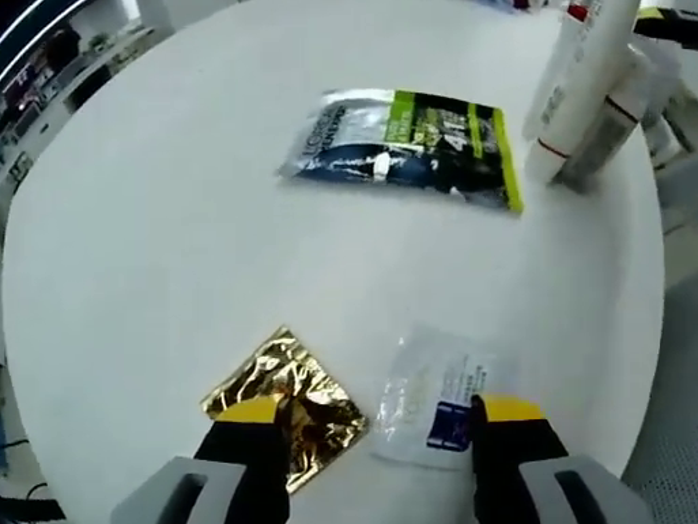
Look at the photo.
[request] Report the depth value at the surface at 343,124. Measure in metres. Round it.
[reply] 0.20
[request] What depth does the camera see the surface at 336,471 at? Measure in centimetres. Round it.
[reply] 11
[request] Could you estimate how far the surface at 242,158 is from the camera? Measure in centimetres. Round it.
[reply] 20
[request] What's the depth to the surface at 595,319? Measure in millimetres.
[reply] 124
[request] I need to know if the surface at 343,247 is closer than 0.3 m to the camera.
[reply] Yes.
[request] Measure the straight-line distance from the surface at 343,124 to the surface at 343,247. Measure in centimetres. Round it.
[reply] 11
